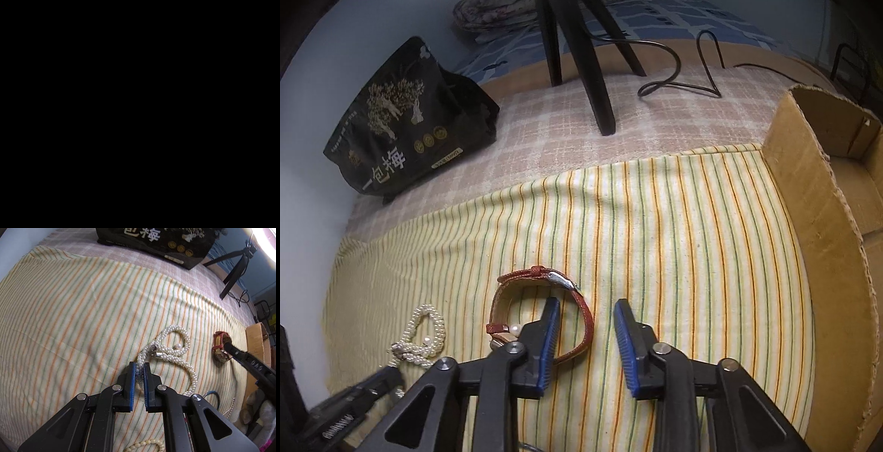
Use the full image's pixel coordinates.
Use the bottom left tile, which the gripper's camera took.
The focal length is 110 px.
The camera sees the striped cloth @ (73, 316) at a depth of five inches.
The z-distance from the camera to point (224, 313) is eight inches.
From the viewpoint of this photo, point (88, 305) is five inches away.
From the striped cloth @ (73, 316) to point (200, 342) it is eight inches.
